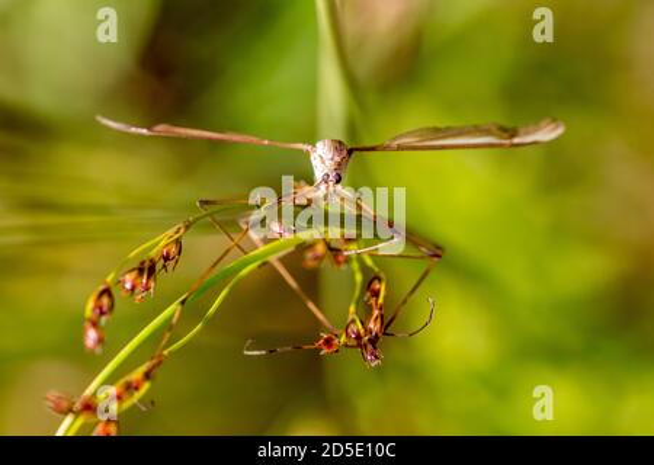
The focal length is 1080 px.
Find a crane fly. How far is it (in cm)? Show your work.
Location: (350, 252)
Endpoints: (137, 273), (564, 130)
Size in the image = √((564 − 137)² + (273 − 130)²) = 450 px
True size ≈ 3.9 cm
Depth = focal length × true size ÷ size in the image = 1080 × 3.9 ÷ 450 = 9.4 cm
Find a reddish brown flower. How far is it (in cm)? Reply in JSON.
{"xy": [140, 279], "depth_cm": 8.4}
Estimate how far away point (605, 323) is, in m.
0.12
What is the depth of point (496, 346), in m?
0.12
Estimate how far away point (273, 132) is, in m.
0.13
